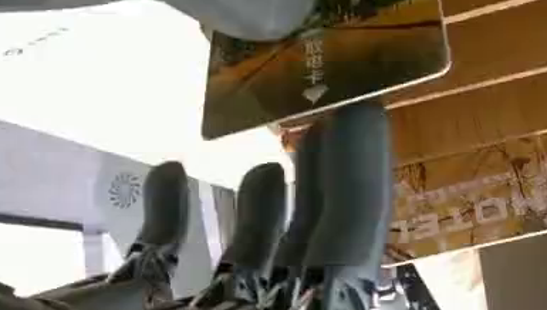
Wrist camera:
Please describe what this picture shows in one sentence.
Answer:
A robotic hand with dark grey fingertips is seen close up near a glossy card with a landscape design, with wooden slats and another printed item bearing large pale lettering to the right.
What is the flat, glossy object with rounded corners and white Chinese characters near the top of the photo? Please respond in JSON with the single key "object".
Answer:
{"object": "card"}
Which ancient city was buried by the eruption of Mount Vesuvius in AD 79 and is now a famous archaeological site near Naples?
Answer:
The city was Pompeii.
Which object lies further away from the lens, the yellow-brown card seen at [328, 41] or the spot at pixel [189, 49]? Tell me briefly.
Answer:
That would be the spot at pixel [189, 49].
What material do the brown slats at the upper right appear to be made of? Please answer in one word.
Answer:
Wood
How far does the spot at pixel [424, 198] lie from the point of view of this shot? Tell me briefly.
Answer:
The spot at pixel [424, 198] sits about 199 mm away.
